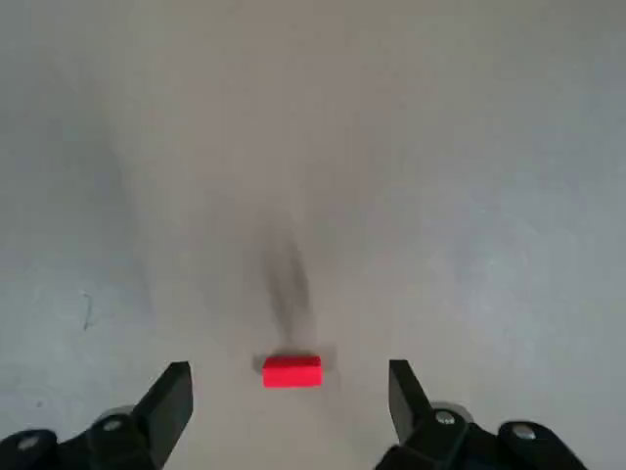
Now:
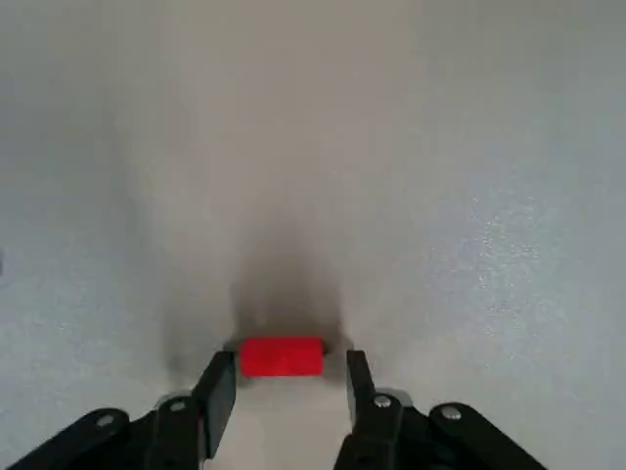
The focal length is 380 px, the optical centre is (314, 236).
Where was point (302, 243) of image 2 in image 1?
[305, 287]
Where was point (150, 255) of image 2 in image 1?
[194, 299]
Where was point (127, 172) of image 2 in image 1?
[177, 240]
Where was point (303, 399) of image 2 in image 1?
[309, 403]
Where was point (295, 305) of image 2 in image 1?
[301, 332]
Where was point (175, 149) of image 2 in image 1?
[211, 222]
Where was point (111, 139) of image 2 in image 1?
[165, 217]
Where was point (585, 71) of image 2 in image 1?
[513, 154]
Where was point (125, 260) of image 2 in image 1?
[176, 303]
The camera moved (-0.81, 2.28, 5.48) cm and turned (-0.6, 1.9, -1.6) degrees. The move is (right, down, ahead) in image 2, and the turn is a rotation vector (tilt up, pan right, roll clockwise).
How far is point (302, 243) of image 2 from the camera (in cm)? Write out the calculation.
Match in image 1: (305, 287)
Lens distortion: small
Corrected for the turn = (305, 287) rotated by (0.6, -1.9, 1.6) degrees = (291, 283)
Shift in y = 283 - 243 = 40 px
Pixels from centre = 283 - 236 = 47 px
Depth = (focal length × move down - pixels from centre × move ahead) / shift = (380 × 2.28 - 47 × 5.48) / 40 = (866.4 - 257.56) / 40 = 608.84 / 40 = 15.2 cm
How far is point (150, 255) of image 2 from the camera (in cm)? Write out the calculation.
Match in image 1: (194, 299)
Lens distortion: small
Corrected for the turn = (194, 299) rotated by (0.6, -1.9, 1.6) degrees = (179, 292)
Shift in y = 292 - 255 = 37 px
Pixels from centre = 292 - 236 = 56 px
Depth = (focal length × move down - pixels from centre × move ahead) / shift = (380 × 2.28 - 56 × 5.48) / 37 = (866.4 - 306.88) / 37 = 559.52 / 37 = 15.1 cm
